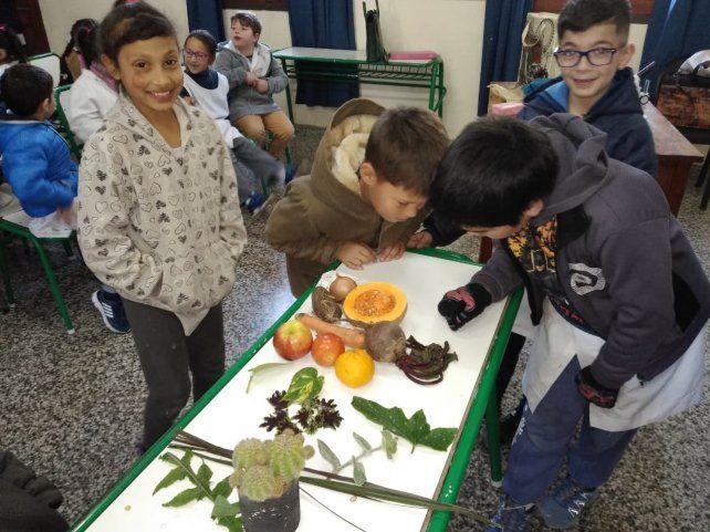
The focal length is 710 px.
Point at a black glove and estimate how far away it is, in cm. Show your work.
Position in the image: (463, 304)
Opposite edges: (444, 316), (487, 290)
Size in pixels = √((487 − 444)² + (316 − 290)²) = 50 px
True size ≈ 10.8 cm
Distance from the camera = focal length × true size ÷ size in pixels = 710 × 10.8 ÷ 50 = 153.4 cm
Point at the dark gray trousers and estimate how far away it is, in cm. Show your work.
Position in the image: (174, 362)
Opposite edges: (149, 446), (176, 316)
Size in pixels = √((176 − 149)² + (446 − 316)²) = 133 px
True size ≈ 31.8 cm
Distance from the camera = focal length × true size ÷ size in pixels = 710 × 31.8 ÷ 133 = 169.8 cm
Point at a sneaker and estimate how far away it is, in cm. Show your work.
Position in the image: (565, 503)
Opposite edges: (545, 520), (591, 488)
Size in pixels = √((591 − 545)² + (520 − 488)²) = 56 px
True size ≈ 13.8 cm
Distance from the camera = focal length × true size ÷ size in pixels = 710 × 13.8 ÷ 56 = 175.0 cm
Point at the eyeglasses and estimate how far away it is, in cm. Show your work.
Position in the image: (590, 54)
Opposite edges: (555, 58), (617, 50)
Size in pixels = √((617 − 555)² + (58 − 50)²) = 63 px
True size ≈ 14.7 cm
Distance from the camera = focal length × true size ÷ size in pixels = 710 × 14.7 ÷ 63 = 165.7 cm
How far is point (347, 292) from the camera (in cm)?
158.3
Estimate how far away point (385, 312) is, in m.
1.518
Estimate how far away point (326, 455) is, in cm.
122.9
